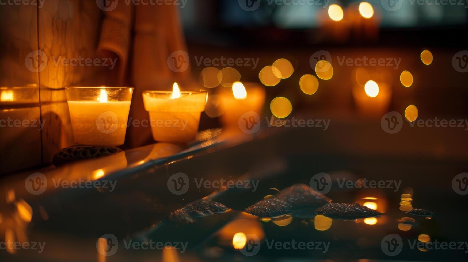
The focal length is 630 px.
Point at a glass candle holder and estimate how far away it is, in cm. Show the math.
Location: (99, 114)
Opposite edges: (68, 104), (126, 123)
Span in pixels = √((126 − 68)² + (123 − 104)²) = 61 px
Real span ≈ 7.0 cm
Distance = focal length × real span / span in pixels = 630 × 7.0 / 61 = 72.3 cm
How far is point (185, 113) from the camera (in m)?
0.800
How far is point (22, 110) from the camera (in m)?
0.679
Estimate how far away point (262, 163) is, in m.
0.946
